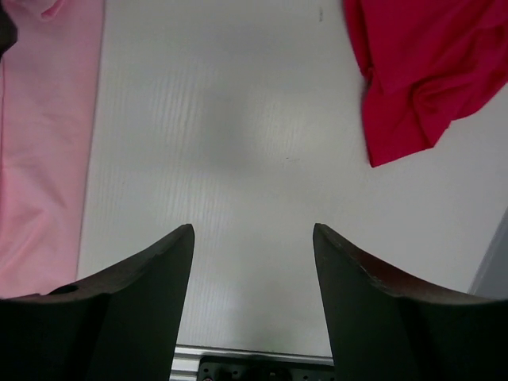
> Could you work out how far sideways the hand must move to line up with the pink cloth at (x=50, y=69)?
It's 7.4in left.
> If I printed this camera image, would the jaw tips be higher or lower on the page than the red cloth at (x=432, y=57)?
In the camera image, the jaw tips appear lower than the red cloth at (x=432, y=57).
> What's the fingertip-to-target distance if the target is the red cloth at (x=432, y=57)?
Close to 10.3in.
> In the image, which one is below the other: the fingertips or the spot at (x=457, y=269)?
The spot at (x=457, y=269) appears below the fingertips in the image.
